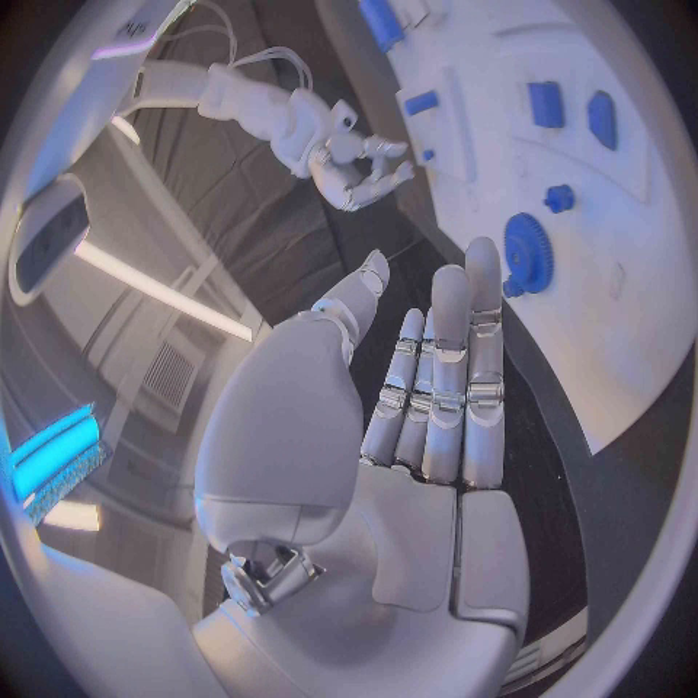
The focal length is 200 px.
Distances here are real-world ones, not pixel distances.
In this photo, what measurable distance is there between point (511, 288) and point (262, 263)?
4.472 ft

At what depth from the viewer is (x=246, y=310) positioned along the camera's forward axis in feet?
8.825

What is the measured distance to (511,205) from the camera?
0.440 ft

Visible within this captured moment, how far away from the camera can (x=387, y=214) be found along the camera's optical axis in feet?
3.471

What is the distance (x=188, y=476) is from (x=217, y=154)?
1.911m

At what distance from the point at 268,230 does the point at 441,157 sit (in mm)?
1140

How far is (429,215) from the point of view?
0.360m

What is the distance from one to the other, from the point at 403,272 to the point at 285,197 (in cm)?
77.4

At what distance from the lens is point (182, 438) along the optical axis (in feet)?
4.812

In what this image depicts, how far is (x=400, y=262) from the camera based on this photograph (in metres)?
1.214

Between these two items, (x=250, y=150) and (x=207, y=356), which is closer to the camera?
(x=250, y=150)

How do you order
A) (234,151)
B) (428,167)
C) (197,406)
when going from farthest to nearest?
(197,406)
(234,151)
(428,167)

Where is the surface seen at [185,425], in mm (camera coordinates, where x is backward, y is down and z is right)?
(-1555, 610, -1708)

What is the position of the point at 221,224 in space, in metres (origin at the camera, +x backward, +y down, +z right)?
(-0.976, -0.626, -0.804)

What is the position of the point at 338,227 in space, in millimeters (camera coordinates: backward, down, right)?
(-1101, -594, -83)

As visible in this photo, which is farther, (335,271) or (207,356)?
(207,356)

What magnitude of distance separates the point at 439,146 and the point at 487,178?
0.085 m

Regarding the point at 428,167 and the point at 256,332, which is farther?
the point at 256,332

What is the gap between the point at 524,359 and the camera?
216 millimetres

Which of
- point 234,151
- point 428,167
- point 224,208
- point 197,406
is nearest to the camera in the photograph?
point 428,167

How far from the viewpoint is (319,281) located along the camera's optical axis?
1.342 meters

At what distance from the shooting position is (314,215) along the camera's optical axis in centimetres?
103.8

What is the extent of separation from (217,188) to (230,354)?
1.590 metres
